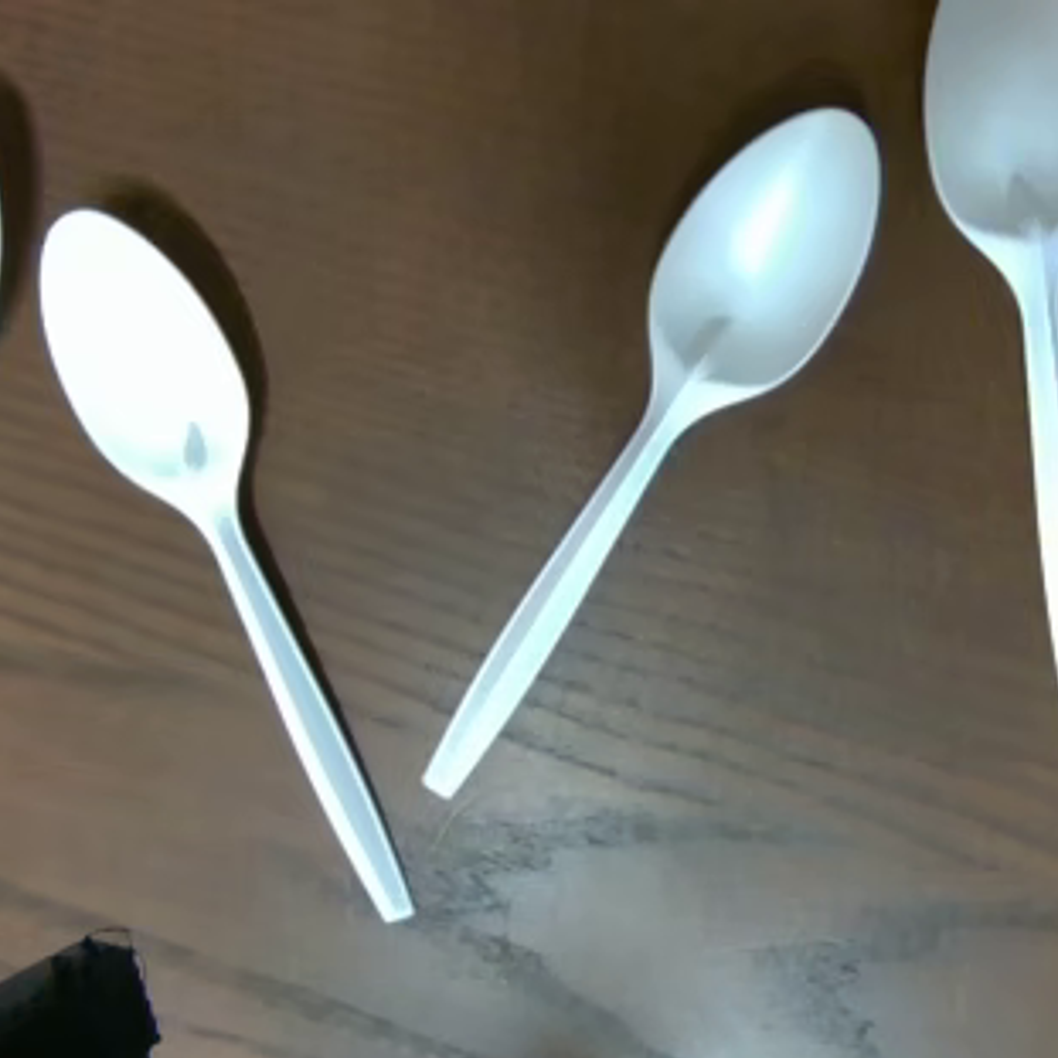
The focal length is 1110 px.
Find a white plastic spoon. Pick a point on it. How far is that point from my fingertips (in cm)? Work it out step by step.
Where the fingertips would meet: pixel (639, 1005), depth ≈ 9.5 cm
White plastic spoon: pixel (767, 250), depth ≈ 22.1 cm
Ahead = object depth - fingertip depth = 22.1 - 9.5 = 12.6 cm
Right of the fingertips ≈ 2.4 cm
Down from the fingertips ≈ -10.7 cm
Distance = √(ahead² + right² + down²) = √(12.6² + 2.4² + (-10.7)²) = 16.7 cm
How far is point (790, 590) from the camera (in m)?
0.242
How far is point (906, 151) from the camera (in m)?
0.227
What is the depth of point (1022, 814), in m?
0.247
